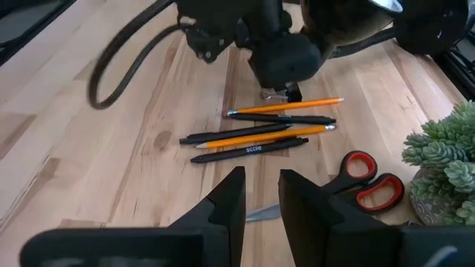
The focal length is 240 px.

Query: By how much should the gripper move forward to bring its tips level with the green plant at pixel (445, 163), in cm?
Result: 6.6cm
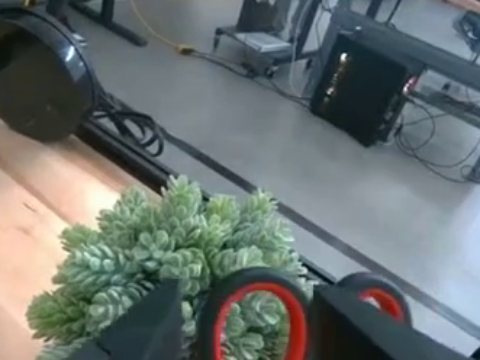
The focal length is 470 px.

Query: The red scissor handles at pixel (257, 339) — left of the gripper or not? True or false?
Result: False
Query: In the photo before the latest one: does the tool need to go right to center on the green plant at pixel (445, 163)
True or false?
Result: True
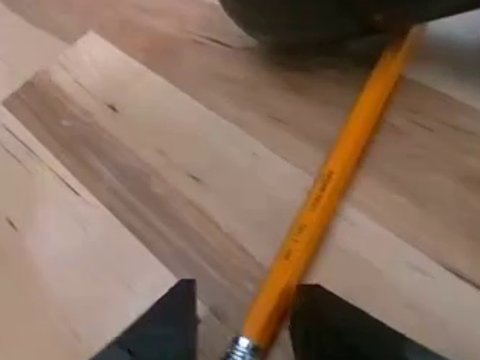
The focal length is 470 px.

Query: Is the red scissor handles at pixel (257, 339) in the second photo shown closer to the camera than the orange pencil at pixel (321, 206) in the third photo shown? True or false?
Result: False
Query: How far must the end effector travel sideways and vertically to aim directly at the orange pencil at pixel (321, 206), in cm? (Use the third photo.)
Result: 1.3cm to the right / 2.4cm up
